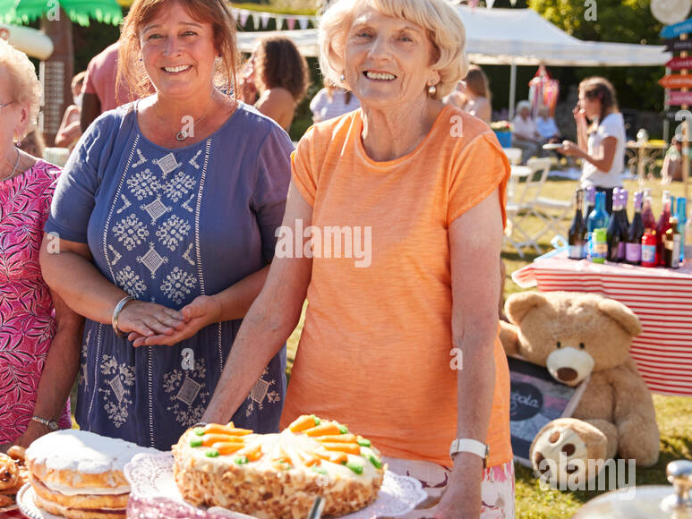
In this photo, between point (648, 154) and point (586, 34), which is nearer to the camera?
point (648, 154)

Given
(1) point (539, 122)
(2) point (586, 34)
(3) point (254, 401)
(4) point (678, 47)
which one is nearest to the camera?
(3) point (254, 401)

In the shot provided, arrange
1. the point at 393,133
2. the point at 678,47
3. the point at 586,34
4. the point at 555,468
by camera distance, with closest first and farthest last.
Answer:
the point at 393,133 → the point at 555,468 → the point at 678,47 → the point at 586,34

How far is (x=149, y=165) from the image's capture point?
265cm

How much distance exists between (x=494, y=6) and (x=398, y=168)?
1436 inches

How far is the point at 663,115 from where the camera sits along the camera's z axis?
28947 millimetres

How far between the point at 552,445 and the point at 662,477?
651mm

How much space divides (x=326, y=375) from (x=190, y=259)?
21.2 inches

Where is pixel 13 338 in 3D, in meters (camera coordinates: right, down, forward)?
(-0.96, 0.23, 2.85)

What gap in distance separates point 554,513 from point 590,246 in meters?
1.84

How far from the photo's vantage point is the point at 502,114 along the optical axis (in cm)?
2875

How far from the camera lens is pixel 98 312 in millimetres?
2559

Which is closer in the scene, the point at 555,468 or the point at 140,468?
the point at 140,468

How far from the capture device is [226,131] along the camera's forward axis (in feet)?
8.76

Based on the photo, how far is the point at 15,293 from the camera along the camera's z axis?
2854mm

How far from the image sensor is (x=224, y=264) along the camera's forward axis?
2609 millimetres

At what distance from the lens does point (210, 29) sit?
8.54 ft

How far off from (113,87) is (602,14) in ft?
81.8

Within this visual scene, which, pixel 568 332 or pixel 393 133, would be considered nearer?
pixel 393 133

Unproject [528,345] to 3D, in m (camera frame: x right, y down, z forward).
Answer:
(1.03, 0.49, 5.64)

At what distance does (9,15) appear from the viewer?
14.9 meters

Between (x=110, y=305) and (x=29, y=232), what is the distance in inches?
18.7

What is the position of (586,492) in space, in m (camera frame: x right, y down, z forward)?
(1.29, 1.25, 5.34)
